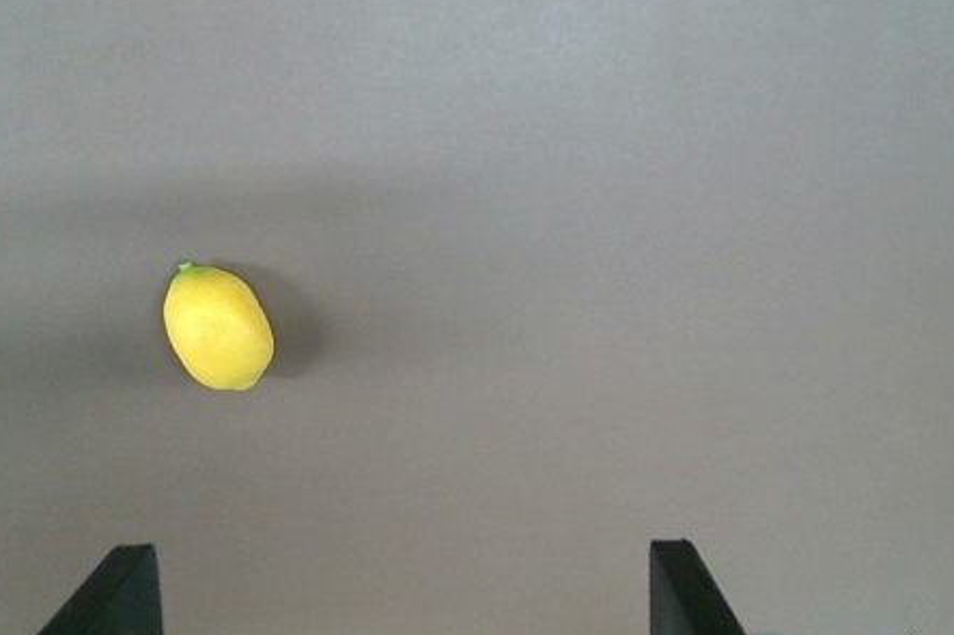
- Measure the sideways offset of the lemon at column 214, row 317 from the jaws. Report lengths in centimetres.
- Just about 14.1 cm to the left.
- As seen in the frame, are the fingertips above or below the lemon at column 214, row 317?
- The fingertips appear below the lemon at column 214, row 317 in the frame.
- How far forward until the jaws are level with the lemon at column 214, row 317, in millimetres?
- 359 mm ahead.
